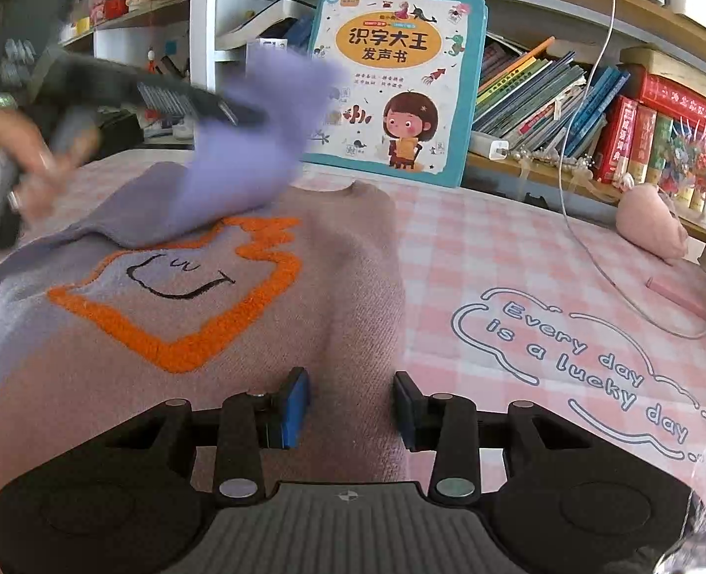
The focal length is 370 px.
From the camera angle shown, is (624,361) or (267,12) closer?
(624,361)

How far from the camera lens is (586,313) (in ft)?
0.778

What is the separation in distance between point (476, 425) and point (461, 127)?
43.1 cm

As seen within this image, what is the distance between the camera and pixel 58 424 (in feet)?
0.355

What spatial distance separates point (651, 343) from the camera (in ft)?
0.687

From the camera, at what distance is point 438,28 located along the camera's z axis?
1.295 feet

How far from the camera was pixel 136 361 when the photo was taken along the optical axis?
143 mm

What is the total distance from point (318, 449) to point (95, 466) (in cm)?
8.2

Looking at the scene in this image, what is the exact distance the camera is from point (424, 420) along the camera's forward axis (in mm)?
97

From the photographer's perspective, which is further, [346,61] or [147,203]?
[346,61]

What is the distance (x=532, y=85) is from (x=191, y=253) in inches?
19.33

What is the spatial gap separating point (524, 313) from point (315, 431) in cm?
17.3

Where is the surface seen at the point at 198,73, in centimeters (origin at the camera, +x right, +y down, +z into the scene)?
(-24.8, -34.7, 48.7)

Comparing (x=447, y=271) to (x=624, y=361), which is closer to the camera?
(x=624, y=361)

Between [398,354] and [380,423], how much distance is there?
0.036 m

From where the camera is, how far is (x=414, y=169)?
454mm

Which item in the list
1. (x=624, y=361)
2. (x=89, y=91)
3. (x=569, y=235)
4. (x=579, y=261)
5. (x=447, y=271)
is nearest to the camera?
(x=89, y=91)

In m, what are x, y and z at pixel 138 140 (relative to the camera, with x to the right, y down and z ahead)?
(-0.449, -0.309, 0.636)

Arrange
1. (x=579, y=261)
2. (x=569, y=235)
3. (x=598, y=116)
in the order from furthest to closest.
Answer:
(x=598, y=116) > (x=569, y=235) > (x=579, y=261)

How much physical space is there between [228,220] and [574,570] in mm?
297

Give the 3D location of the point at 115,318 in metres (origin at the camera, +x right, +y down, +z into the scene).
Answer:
(-0.124, 0.016, 0.163)

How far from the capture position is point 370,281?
0.188 meters

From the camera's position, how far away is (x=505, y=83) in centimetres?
43.8
